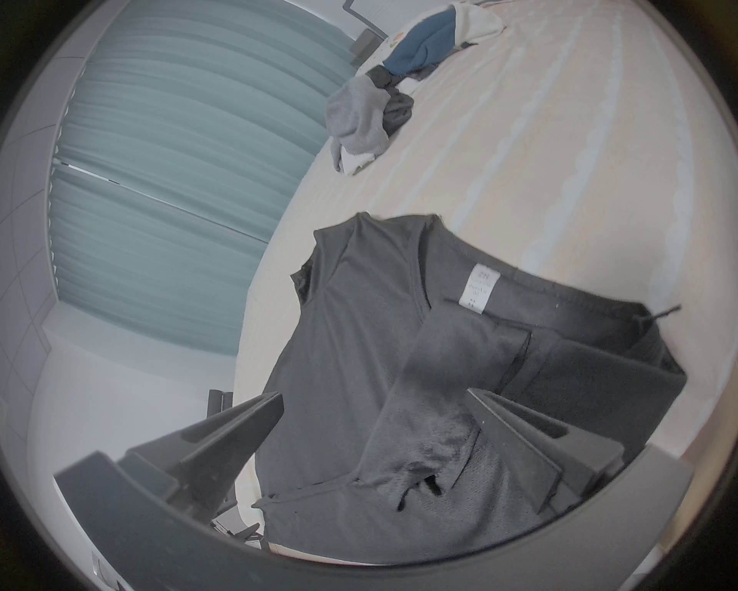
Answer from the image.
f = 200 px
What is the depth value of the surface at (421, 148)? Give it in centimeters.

23.0 centimeters

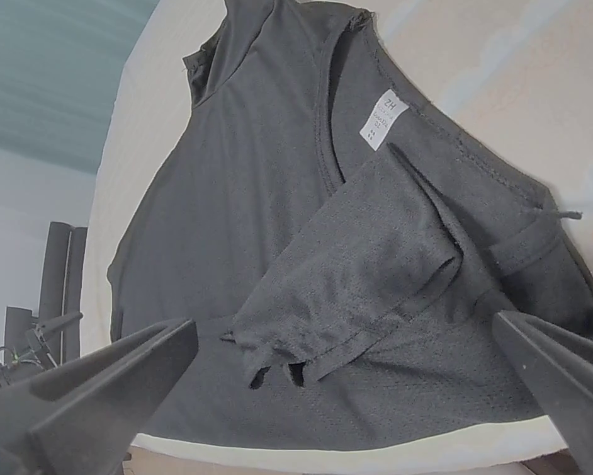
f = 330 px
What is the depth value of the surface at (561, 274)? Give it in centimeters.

9.5 centimeters

